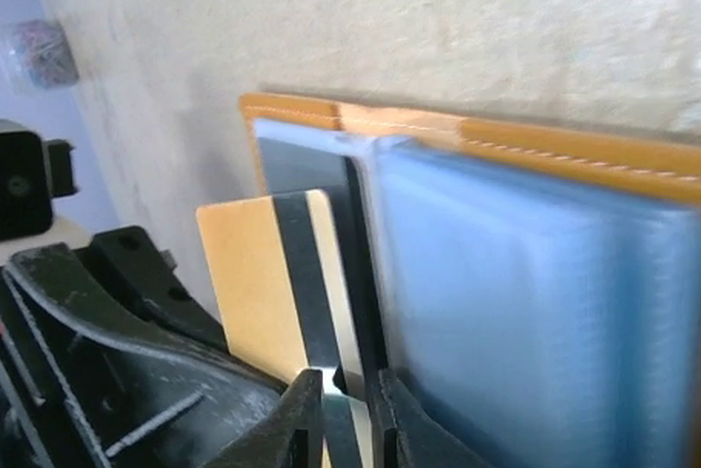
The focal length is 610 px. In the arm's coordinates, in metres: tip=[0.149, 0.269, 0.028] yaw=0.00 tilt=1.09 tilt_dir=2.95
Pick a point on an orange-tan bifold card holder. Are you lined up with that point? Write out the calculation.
Orange-tan bifold card holder: at (606, 310)
Going straight down, the gripper lands at: (346, 381)
Error right in the picture: about 0.056 m
Error up in the picture: about 0.062 m
Picture right, in the arm's axes = (cos(yaw), sin(yaw)) = (cos(0.00), sin(0.00)) = (1.000, 0.000)
Picture up, in the arm's axes = (-sin(yaw), cos(yaw)) = (0.000, 1.000)
Move = error right * picture right + error up * picture up = 0.056 * (1.000, 0.000) + 0.062 * (0.000, 1.000) = (0.056, 0.062) m
New position = tip + move = (0.149, 0.269) + (0.056, 0.062) = (0.205, 0.331) m
Distance to move = sqrt(0.056^2 + 0.062^2) = 0.084 m
Lined up (within 0.02 m)? 0.084 >= 0.02, so no
